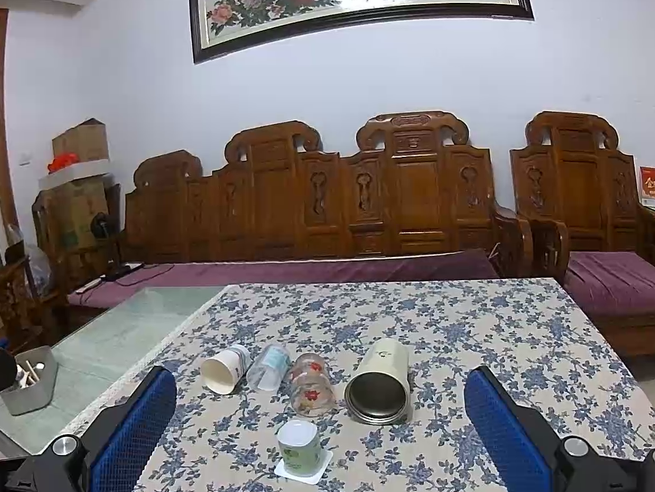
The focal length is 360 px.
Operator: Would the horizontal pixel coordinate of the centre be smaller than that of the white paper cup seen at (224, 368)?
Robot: no
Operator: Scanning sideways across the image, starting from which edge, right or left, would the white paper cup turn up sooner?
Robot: left
